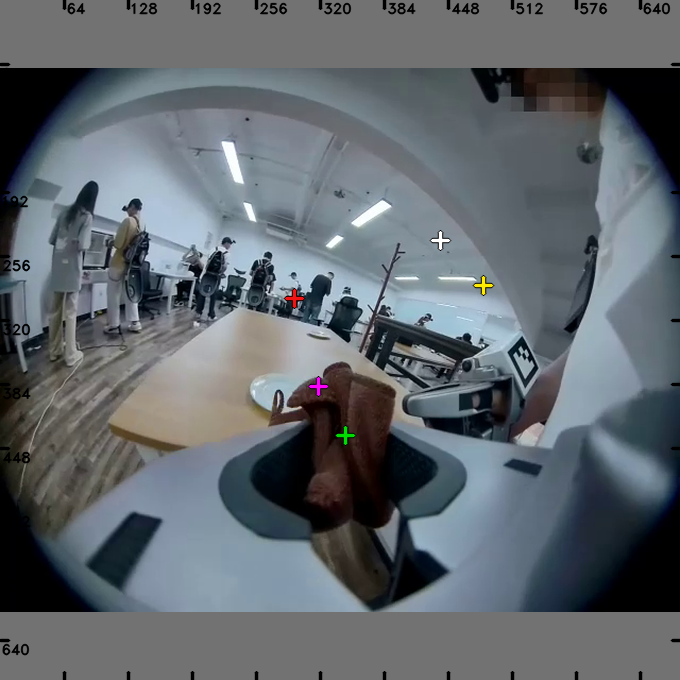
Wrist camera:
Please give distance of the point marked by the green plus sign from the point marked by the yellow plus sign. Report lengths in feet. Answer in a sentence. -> The estimated distance from the point marked by the yellow plus sign to the point marked by the green plus sign is 19.3 feet.
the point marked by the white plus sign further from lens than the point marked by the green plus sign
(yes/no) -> yes
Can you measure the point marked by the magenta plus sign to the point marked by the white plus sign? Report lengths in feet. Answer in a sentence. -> The 3D distance between the point marked by the magenta plus sign and the point marked by the white plus sign comes to 16.1 feet.
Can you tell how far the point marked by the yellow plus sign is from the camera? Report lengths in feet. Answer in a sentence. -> The point marked by the yellow plus sign appears at a camera distance of 12.2 feet.
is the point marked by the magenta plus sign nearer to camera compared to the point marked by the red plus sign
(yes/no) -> yes
